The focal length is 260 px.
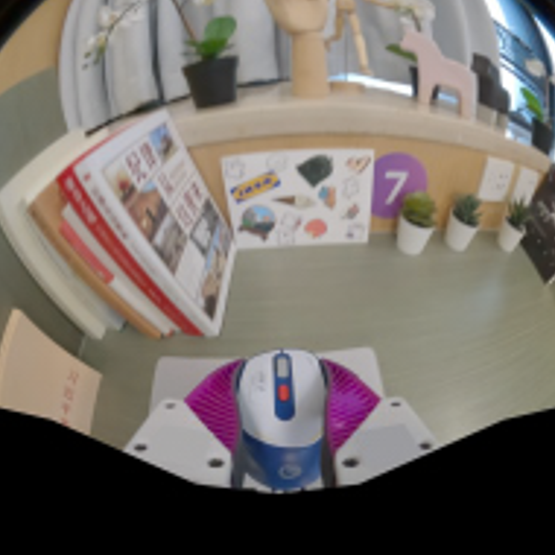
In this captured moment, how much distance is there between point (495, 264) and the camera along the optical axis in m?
0.333

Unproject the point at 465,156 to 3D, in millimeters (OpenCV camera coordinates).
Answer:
(300, -186, 285)

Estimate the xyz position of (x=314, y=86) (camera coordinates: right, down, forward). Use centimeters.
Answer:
(5.1, -26.5, 27.9)

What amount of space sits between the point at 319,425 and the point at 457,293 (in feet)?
1.041

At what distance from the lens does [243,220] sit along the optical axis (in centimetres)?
37.1

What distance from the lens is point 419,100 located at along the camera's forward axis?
1.031ft

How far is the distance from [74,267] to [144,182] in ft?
0.383

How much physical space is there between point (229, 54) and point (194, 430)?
649 millimetres

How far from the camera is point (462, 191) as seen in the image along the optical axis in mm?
333

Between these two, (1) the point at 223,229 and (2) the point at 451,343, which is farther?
(1) the point at 223,229

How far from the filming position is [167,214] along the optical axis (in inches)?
9.45

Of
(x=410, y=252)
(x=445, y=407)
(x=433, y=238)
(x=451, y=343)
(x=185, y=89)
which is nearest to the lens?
(x=445, y=407)

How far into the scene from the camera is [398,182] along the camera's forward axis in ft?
1.091

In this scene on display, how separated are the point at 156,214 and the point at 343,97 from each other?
0.988 feet

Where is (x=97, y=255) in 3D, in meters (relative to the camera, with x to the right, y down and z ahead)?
(-0.176, -0.019, 0.205)

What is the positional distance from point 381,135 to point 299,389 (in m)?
0.319

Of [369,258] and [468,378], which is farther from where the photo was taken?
[369,258]

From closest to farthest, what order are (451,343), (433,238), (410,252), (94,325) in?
(451,343) → (94,325) → (410,252) → (433,238)

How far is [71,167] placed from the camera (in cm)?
13.2

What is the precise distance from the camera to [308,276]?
35.7cm

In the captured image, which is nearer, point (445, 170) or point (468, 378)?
point (468, 378)

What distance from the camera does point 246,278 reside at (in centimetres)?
36.2

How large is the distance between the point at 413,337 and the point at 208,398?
0.262m
